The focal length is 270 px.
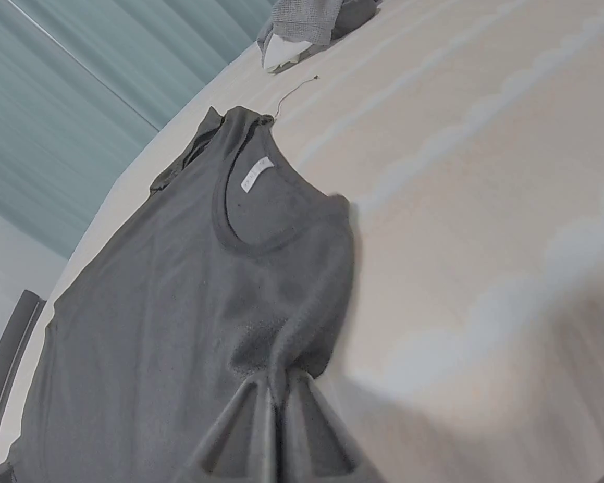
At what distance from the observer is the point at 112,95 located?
123.3 cm

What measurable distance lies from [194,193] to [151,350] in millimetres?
164

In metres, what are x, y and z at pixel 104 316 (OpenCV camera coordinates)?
(-0.209, 0.082, 0.237)

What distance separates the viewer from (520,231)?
78 mm

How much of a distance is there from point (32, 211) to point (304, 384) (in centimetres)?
268.6

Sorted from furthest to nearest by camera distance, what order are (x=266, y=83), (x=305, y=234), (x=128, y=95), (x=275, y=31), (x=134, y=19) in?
(x=128, y=95), (x=134, y=19), (x=266, y=83), (x=275, y=31), (x=305, y=234)

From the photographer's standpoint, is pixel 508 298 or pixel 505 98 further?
pixel 505 98

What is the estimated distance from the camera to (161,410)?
119mm

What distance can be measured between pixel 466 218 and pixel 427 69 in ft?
0.410

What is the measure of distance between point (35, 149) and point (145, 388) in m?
2.207

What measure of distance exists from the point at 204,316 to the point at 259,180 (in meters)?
0.106

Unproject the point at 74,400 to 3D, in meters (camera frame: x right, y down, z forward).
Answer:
(-0.217, 0.160, 0.185)

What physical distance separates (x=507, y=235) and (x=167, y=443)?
17.0cm

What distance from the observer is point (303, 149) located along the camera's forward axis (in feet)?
0.620

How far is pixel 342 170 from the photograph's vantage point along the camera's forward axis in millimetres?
149

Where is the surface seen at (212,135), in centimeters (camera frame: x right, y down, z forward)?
(-11.4, -13.8, 32.2)

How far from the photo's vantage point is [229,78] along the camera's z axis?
64.2 centimetres

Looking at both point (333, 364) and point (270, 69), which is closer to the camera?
point (333, 364)

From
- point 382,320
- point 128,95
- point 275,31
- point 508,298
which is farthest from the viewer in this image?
point 128,95

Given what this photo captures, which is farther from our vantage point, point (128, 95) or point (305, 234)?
point (128, 95)

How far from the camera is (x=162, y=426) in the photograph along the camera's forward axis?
112 millimetres

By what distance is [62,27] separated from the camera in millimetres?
867

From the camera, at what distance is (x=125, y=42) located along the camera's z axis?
106.4cm
